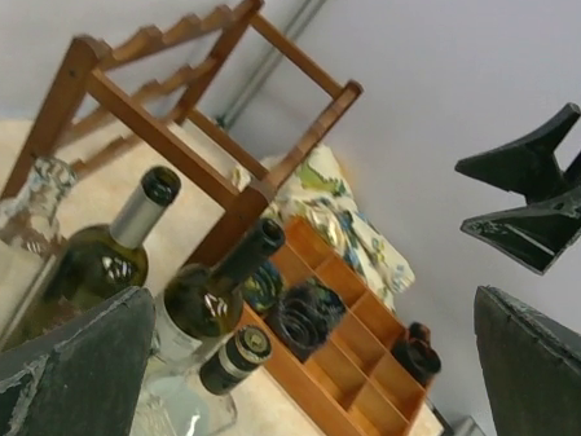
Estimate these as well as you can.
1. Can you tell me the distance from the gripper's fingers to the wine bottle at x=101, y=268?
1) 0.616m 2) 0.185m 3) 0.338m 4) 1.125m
3
